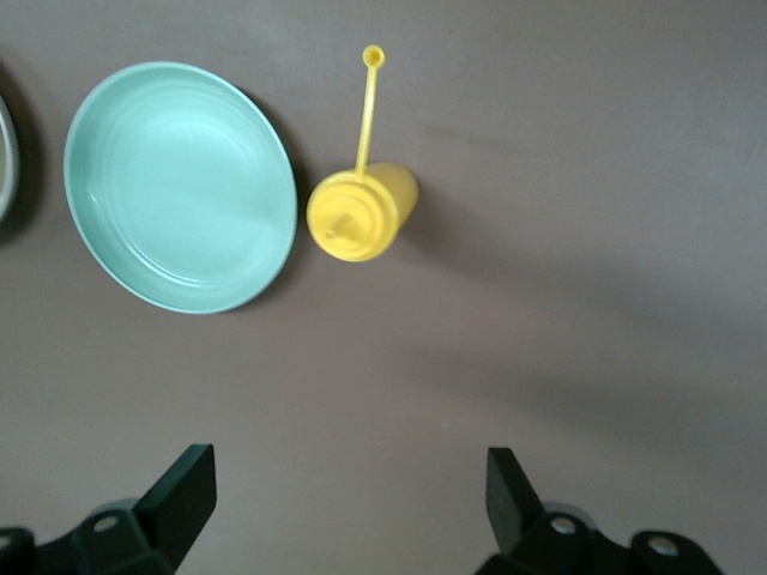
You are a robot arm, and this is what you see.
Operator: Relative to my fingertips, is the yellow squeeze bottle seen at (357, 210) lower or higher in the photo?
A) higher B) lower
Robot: A)
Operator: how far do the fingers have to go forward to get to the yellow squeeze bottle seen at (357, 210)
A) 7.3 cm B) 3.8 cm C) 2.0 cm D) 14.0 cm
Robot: A)
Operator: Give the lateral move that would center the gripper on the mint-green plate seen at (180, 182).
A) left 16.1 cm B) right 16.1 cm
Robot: A)
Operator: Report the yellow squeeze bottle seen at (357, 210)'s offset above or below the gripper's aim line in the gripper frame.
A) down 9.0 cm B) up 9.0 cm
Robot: B)
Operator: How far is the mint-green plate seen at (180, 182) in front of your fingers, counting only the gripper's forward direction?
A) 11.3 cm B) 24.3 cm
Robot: B)
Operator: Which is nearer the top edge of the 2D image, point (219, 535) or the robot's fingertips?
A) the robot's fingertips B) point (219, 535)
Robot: A)
